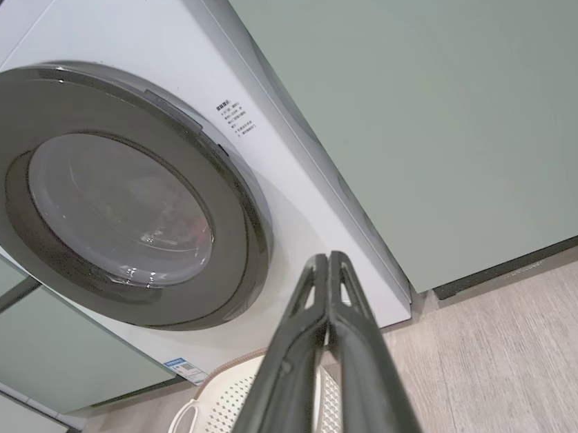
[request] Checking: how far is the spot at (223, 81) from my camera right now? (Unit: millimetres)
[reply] Roughly 418 mm.
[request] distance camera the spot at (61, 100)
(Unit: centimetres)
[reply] Roughly 44.3 cm.
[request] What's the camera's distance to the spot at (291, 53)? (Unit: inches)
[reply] Roughly 15.4 in.
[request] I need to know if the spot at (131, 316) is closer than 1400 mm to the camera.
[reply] Yes.
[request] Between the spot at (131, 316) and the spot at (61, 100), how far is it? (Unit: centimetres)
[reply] Roughly 42.8 cm.
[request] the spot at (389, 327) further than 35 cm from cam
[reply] Yes.
